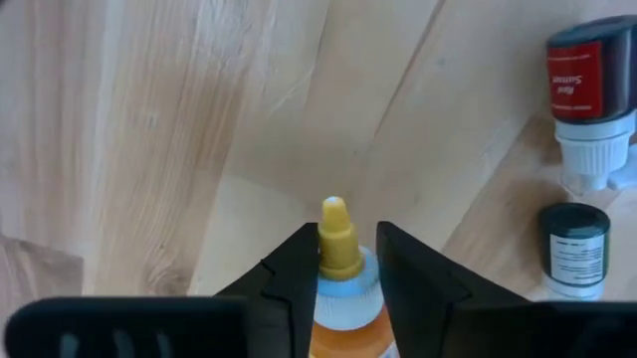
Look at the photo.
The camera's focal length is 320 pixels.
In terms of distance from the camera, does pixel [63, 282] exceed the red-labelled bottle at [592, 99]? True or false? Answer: True.
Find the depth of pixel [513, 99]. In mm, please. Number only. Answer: 99
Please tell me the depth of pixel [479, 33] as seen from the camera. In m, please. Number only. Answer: 0.091
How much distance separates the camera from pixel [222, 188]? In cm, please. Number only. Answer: 11.4
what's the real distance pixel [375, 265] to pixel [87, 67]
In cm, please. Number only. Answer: 10.9
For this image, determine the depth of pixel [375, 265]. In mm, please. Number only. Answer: 106
